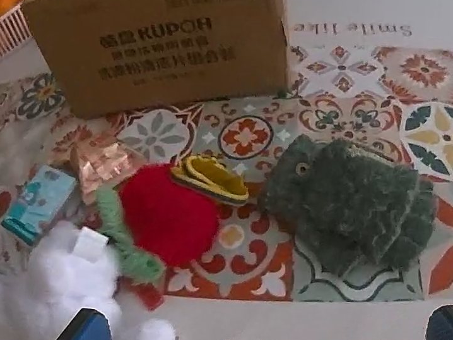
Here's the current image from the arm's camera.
Q: Which would survive longer if the image were gradually cropped from the left: the red fuzzy toy at [171, 220] or the dark green fuzzy plush at [354, 206]?
A: the dark green fuzzy plush
Q: With pixel rows counted downward from the top edge, which has the larger row number, the white plush at [70, 275] or the dark green fuzzy plush at [354, 206]?
A: the white plush
Q: Wiping the photo from its right edge toward its left edge, which gets reached sooner, the red fuzzy toy at [171, 220] or the dark green fuzzy plush at [354, 206]?
A: the dark green fuzzy plush
Q: If a lid made to fit the cardboard box at [164, 15] were put over the red fuzzy toy at [171, 220], would it be too small?
A: no
Q: Would making a life-size cutout of the cardboard box at [164, 15] as large as the red fuzzy toy at [171, 220] really is require scaling it down?
A: yes
